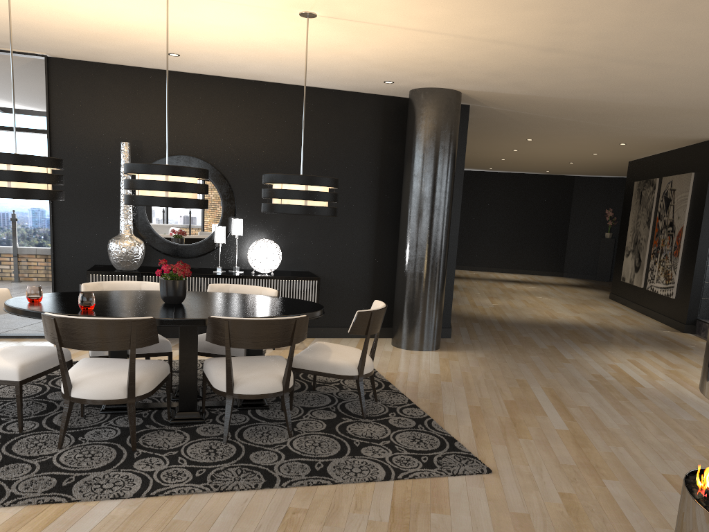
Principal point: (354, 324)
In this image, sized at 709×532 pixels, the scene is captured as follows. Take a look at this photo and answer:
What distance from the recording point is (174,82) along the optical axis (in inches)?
242

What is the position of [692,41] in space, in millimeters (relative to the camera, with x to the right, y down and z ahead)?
(2305, -1934, 4174)

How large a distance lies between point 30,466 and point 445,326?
512cm

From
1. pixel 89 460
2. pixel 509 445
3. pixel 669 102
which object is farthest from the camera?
pixel 669 102

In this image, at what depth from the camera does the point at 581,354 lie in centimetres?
703

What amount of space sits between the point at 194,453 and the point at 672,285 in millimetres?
8318

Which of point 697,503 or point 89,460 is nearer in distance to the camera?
point 697,503

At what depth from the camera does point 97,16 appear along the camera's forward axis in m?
4.42

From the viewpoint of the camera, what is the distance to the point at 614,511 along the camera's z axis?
320 cm

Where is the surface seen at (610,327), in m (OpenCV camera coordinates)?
(3.75, 0.05, 8.95)

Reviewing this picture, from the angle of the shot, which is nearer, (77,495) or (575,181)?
(77,495)

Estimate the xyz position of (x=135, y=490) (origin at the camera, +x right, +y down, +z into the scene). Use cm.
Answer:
(-110, 84, 308)

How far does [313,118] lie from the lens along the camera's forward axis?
6.57 metres

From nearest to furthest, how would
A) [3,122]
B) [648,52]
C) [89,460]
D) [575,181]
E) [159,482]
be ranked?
[159,482] → [89,460] → [648,52] → [3,122] → [575,181]

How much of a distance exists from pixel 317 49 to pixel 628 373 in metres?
4.32

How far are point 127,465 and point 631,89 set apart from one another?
17.7 ft

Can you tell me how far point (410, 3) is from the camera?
12.4 feet

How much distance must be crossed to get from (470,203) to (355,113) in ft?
35.2

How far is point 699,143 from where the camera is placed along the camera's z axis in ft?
29.2

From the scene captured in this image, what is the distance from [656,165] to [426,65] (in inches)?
275

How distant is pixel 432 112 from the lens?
6230 mm

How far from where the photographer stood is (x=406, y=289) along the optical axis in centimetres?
662

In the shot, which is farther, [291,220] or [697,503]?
[291,220]
